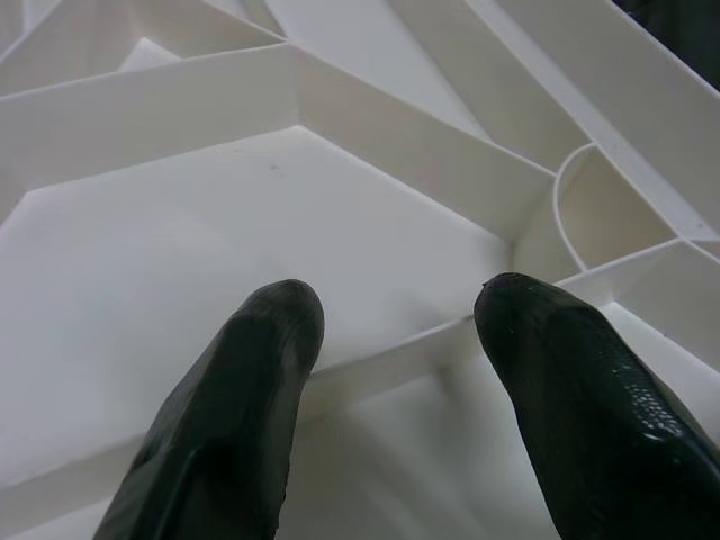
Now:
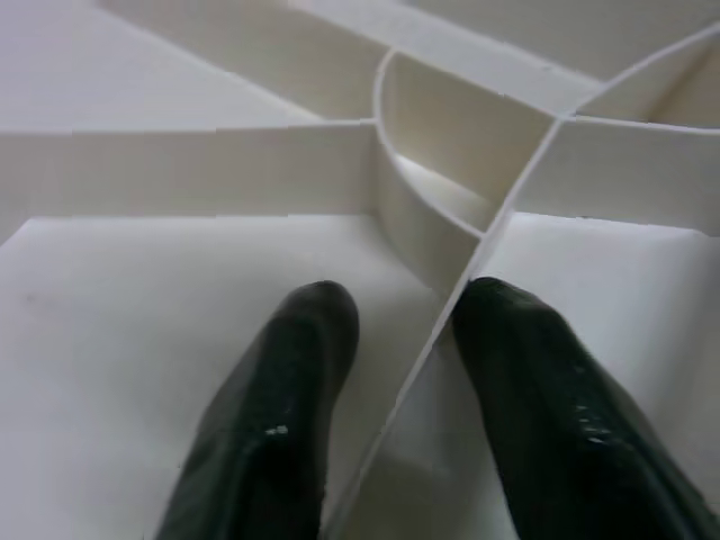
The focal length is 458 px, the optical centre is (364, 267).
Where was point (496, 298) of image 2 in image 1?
on the gripper
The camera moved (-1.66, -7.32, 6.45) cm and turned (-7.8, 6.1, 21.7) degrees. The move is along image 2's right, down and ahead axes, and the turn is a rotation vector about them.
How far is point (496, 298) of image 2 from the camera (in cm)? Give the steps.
Match in image 1: it moves with the camera, so can't triangulate
Depth ≈ 8.2 cm
